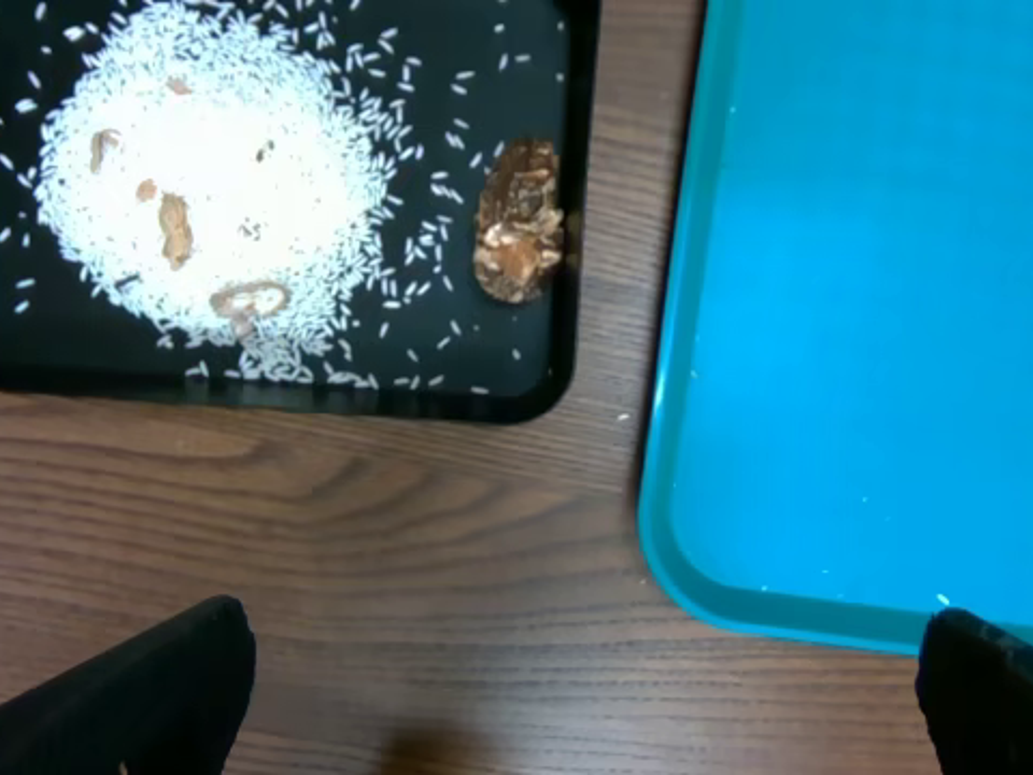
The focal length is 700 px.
width of the brown food scrap seen at 517,257: 0.032 metres
the teal tray seen at 963,423 camera depth: 0.299 metres
camera-to-black tray seen at 74,347 distance: 0.276 metres
camera range to the brown food scrap seen at 517,257: 0.270 metres
the brown food scrap seen at 517,257 estimated length: 0.061 metres
